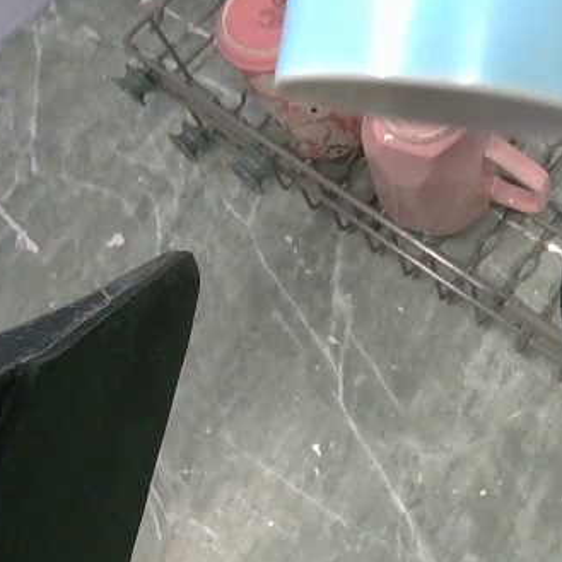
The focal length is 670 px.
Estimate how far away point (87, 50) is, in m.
0.608
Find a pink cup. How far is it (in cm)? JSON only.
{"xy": [253, 14], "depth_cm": 42.1}
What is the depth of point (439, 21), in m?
0.130
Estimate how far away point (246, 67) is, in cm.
40.6
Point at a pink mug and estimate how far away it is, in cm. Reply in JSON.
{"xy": [436, 176], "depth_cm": 37.0}
